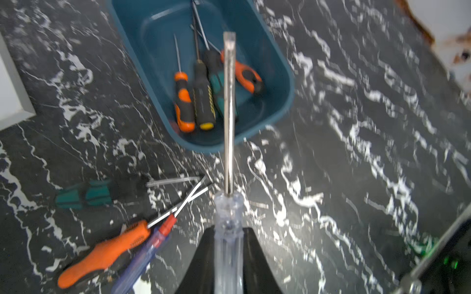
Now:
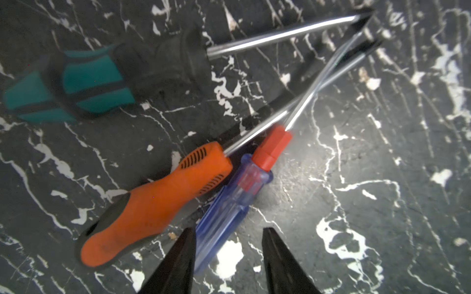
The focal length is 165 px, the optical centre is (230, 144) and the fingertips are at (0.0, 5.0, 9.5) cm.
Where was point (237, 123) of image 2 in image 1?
[157, 211]
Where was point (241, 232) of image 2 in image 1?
[151, 274]
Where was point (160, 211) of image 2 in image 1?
[107, 257]
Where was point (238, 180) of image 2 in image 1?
[151, 241]
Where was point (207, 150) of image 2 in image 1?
[139, 224]
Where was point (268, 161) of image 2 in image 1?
[165, 231]
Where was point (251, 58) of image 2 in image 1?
[166, 185]
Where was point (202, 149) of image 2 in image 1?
[137, 224]
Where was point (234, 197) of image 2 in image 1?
[147, 249]
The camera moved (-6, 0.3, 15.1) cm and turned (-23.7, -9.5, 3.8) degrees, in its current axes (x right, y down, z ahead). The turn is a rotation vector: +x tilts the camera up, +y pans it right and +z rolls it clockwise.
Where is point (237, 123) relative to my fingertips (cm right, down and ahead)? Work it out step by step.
Match in image 1: (157, 211)
Lens distortion: small
With the camera's turn undone = (157, 211) rotated by (23.7, 9.5, -3.8) degrees = (194, 141)
Shift in x = 194 - 237 = -43 px
Pixels from centre = 194 - 230 = -36 px
Depth = (focal length * move right - pixels from centre * move ahead) / shift = (165 * (-6) - (-36) * 15.1) / (-43) = (-990 - (-543.6)) / (-43) = -446.4 / (-43) = 10.4 cm
Right of the camera = (x - centre x) * depth / focal length = (237 - 230) * 10.4 / 165 = 0.4 cm
Down from the camera = (y - centre y) * depth / focal length = (123 - 144) * 10.4 / 165 = -1.3 cm
Offset = (right, down, depth) - fingertips = (0.4, -1.3, 10.4) - (0.0, 5.0, 9.5) = (0.4, -6.3, 0.9) cm
Between the fingers? no
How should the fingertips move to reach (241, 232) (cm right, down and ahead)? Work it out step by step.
Match in image 1: (151, 274)
Lens distortion: small, but non-square pixels can throw off triangulation
Estimated depth: about 11.5 cm
Right of the camera: about 0.8 cm
Down from the camera: about 5.8 cm
Offset = (right, down, depth) - fingertips = (0.8, 5.8, 11.5) - (0.0, 5.0, 9.5) = (0.8, 0.8, 2.0) cm
Between the fingers? maybe
